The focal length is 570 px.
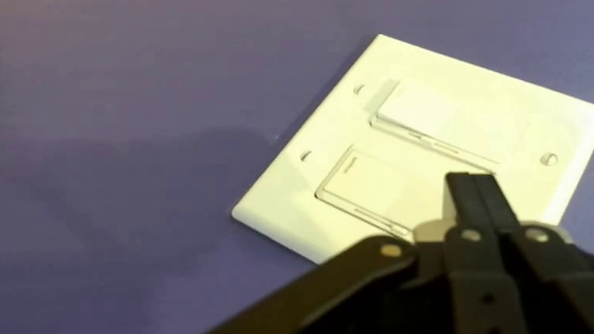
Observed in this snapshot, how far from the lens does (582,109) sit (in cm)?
24.6

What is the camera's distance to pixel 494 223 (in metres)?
0.13

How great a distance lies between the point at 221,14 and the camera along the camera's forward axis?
34.4 cm

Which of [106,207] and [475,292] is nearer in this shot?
[475,292]

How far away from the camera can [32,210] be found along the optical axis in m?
0.29

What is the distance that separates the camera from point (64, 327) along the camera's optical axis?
24.8 cm

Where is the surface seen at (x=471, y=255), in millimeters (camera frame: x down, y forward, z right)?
(19, 115, 36)

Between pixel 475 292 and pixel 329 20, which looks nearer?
pixel 475 292

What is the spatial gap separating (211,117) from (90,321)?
0.11 meters

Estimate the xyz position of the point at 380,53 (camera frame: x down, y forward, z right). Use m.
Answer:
(-0.060, 0.295, 0.044)

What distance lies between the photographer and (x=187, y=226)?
26.4 centimetres

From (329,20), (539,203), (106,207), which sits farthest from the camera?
(329,20)

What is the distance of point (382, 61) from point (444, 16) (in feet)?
0.15

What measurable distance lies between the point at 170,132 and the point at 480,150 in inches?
6.07

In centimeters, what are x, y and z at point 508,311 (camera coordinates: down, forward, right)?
(2.4, 9.1, 3.5)

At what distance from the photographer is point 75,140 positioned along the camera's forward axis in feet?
1.01

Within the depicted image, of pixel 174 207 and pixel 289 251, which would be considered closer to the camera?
pixel 289 251

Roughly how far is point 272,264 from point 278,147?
0.06 m

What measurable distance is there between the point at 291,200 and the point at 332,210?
2.0cm

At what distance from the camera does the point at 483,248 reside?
119 millimetres

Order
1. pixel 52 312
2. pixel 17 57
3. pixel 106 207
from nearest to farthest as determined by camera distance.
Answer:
pixel 52 312
pixel 106 207
pixel 17 57

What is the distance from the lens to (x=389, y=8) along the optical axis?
1.036 ft

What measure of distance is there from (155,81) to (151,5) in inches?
2.64
